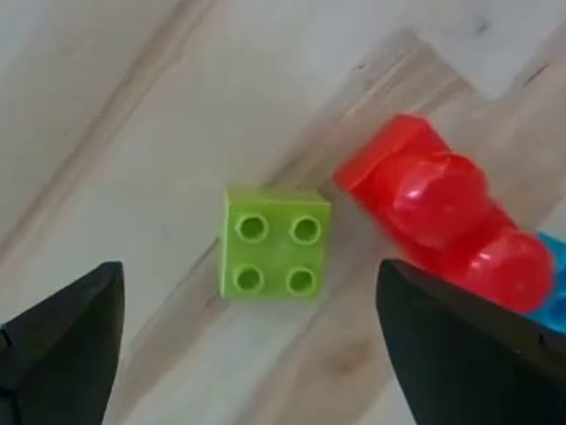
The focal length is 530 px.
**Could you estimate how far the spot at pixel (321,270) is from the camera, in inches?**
6.6 in

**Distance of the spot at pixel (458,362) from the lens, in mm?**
83 mm

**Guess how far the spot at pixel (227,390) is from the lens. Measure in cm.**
19.4 cm

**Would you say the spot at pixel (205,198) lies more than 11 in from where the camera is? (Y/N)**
N

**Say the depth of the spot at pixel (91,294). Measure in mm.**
84 mm

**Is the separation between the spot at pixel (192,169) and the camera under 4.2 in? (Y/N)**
N

